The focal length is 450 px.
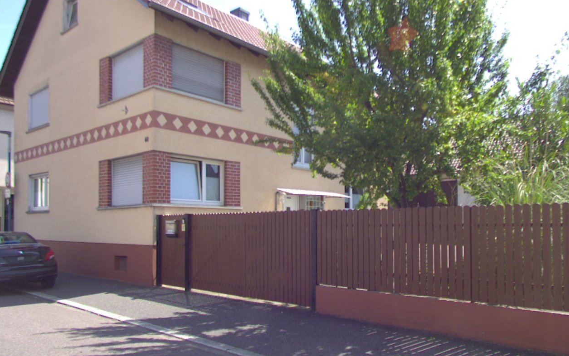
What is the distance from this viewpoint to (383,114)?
6706 mm

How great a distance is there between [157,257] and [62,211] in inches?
216

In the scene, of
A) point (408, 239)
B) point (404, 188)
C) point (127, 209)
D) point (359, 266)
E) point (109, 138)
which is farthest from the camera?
point (109, 138)

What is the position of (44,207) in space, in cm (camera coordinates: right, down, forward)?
(-822, 99, 1575)

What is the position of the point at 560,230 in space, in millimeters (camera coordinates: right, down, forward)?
(3065, 567, 4868)

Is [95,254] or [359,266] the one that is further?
[95,254]

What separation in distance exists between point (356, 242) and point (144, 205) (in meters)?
6.25

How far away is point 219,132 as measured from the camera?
41.6ft

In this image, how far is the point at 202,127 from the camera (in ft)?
40.2

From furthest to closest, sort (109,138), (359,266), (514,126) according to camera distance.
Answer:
(109,138) → (359,266) → (514,126)

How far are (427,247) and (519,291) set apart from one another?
128 centimetres

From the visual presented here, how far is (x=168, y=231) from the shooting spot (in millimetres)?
10289

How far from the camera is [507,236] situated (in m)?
5.36

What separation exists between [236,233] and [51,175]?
9.19 m

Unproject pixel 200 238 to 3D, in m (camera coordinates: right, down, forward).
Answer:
(-1.80, 1.25, 9.69)

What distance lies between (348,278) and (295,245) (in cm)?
131

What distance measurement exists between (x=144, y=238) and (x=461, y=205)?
25.9ft

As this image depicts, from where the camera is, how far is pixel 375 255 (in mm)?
6531

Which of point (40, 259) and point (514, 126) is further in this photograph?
point (40, 259)

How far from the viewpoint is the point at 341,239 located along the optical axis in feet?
22.8

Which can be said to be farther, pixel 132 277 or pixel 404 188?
pixel 132 277

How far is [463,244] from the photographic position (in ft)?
18.6

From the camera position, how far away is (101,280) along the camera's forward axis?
12.4 meters
